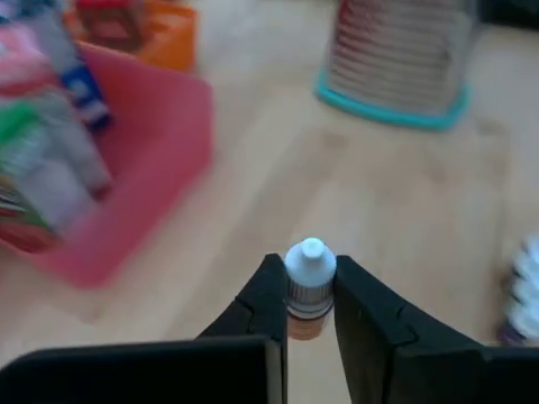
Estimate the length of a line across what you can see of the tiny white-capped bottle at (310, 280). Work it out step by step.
Physical span ~ 2.2 cm
Edges: (310, 238), (310, 319)
Apparent span = 319 - 238 = 81 px
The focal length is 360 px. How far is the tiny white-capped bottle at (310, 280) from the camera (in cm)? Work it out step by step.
Distance from the camera = focal length * physical span / apparent span = 360 * 2.2 / 81 = 9.8 cm
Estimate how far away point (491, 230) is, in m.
0.28
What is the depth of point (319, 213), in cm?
29.5
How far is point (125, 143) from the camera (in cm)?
35.4
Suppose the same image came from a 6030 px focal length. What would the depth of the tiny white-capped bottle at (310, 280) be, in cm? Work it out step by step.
Distance from the camera = focal length * physical span / apparent span = 6030 * 2.2 / 81 = 163.8 cm
